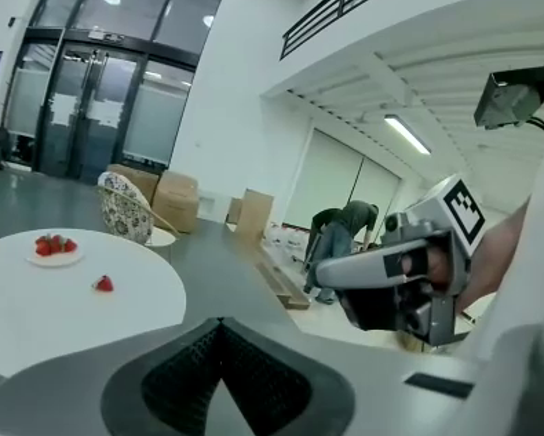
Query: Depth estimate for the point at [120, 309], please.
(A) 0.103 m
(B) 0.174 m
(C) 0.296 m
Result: (C) 0.296 m
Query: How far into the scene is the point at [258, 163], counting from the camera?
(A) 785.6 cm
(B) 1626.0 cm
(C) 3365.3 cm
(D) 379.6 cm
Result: (D) 379.6 cm
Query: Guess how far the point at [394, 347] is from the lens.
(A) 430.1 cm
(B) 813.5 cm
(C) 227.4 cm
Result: (C) 227.4 cm
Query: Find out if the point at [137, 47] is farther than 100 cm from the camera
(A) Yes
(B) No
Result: (A) Yes
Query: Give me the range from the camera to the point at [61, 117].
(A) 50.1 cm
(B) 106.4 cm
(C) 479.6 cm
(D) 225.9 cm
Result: (D) 225.9 cm
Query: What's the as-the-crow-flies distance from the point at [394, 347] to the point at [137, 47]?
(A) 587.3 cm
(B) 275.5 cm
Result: (A) 587.3 cm
